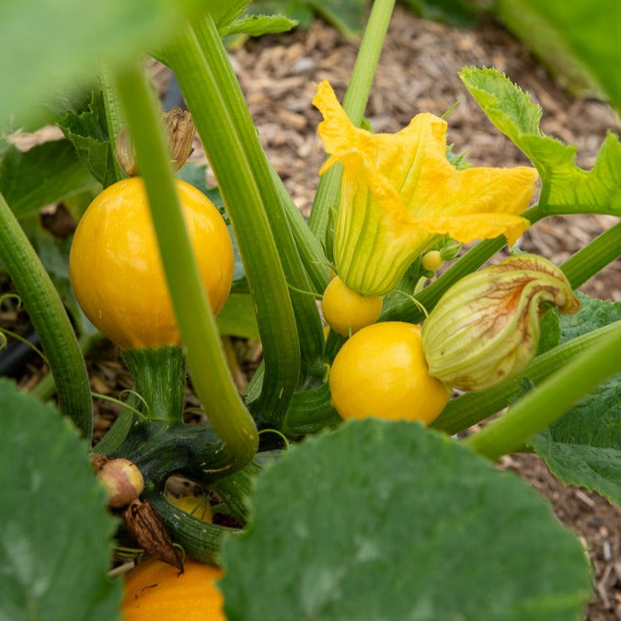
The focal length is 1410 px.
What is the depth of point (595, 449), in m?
0.766
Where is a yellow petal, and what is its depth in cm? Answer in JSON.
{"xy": [410, 196], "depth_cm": 73.9}
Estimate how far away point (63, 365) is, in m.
0.777
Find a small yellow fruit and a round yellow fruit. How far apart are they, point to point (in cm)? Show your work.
Small yellow fruit: at (385, 376), depth: about 71.5 cm
Round yellow fruit: at (137, 263), depth: about 74.3 cm
Difference across the image: about 14.2 cm
Depth difference = 74.3 - 71.5 = 2.8 cm
Total distance = sqrt(difference across the image^2 + depth difference^2) = sqrt(14.2^2 + 2.8^2) = 14.5 cm
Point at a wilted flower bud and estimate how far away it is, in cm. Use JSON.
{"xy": [494, 322], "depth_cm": 68.6}
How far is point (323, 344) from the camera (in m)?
0.813
